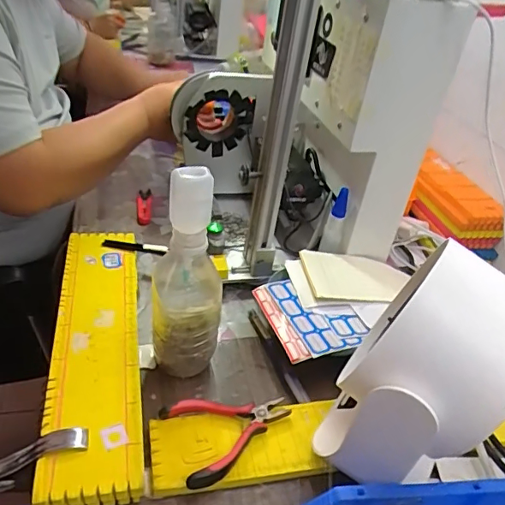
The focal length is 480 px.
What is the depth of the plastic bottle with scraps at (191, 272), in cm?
45.6
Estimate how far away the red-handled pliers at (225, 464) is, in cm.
43.6
